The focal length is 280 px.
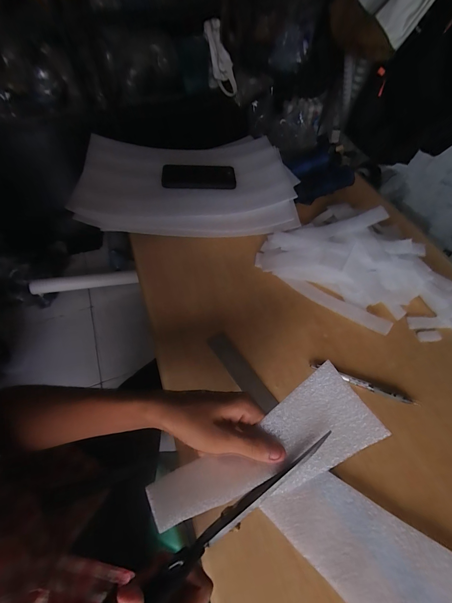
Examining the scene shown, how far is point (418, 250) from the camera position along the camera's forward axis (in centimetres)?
49.5

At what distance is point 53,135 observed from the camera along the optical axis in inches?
41.76

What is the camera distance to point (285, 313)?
47.2 cm

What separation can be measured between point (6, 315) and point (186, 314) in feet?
4.015

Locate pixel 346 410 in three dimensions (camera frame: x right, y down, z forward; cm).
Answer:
(10.4, 9.4, 24.5)

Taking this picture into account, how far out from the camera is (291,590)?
0.282 meters

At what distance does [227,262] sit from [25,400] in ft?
1.153

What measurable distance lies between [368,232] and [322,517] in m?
0.421

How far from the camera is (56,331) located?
4.383ft

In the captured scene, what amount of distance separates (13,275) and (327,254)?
1.374 m

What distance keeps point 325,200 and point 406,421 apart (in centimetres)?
46.9

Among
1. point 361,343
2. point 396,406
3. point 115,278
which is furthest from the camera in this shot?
point 115,278

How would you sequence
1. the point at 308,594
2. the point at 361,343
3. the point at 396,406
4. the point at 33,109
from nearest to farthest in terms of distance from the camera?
the point at 308,594
the point at 396,406
the point at 361,343
the point at 33,109

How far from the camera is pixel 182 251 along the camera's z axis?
0.517 metres

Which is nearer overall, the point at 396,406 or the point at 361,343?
the point at 396,406

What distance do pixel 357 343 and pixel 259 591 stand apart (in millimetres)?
320

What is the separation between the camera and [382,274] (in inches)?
17.94

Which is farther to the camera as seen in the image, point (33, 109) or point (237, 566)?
point (33, 109)

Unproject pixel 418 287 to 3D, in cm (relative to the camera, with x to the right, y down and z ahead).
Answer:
(31.6, -2.4, 46.3)

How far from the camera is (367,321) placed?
45.1 centimetres

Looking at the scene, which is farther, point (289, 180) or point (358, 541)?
point (289, 180)

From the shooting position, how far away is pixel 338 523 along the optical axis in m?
0.307

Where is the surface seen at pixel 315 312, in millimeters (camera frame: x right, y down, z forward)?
(149, 18, 471)
